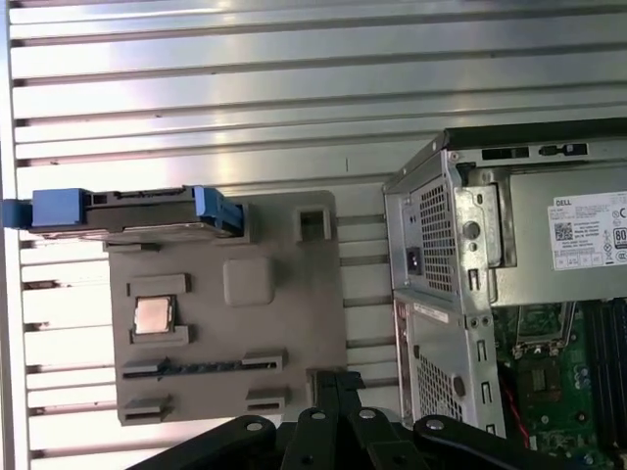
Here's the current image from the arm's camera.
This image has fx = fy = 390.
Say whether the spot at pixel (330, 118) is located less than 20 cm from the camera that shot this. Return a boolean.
False

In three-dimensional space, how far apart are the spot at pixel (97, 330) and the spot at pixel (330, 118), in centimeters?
Best guess: 30.5 cm.

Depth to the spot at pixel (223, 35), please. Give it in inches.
Approximately 15.1 in.

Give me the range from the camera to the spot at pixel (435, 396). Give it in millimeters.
Approximately 267 mm.

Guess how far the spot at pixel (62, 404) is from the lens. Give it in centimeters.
Close to 36.8 cm.

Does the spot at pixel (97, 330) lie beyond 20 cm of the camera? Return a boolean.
True

